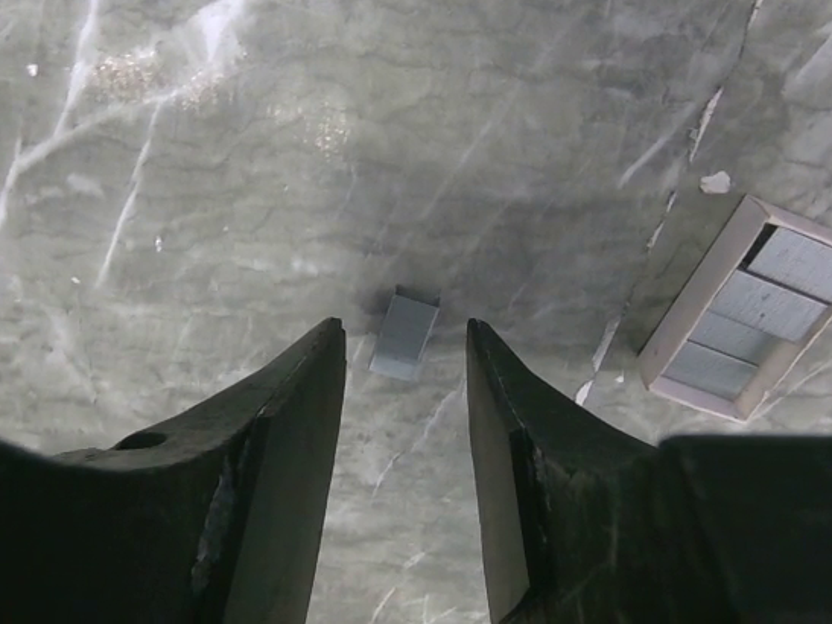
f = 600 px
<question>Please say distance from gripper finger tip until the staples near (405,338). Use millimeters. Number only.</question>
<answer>18</answer>
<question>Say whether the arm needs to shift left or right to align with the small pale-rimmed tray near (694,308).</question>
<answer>right</answer>
